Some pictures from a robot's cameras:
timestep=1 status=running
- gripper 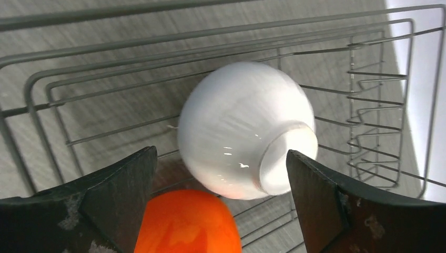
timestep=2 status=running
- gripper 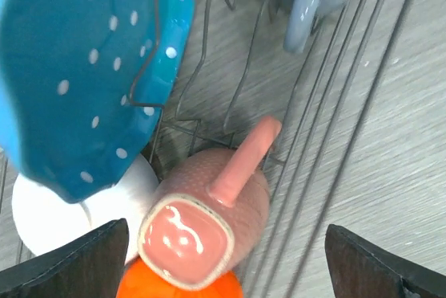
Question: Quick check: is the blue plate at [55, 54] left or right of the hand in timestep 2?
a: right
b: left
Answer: b: left

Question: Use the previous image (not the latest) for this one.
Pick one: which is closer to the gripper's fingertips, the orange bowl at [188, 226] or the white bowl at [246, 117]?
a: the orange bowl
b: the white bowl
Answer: b: the white bowl

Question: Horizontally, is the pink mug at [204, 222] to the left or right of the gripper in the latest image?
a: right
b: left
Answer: b: left

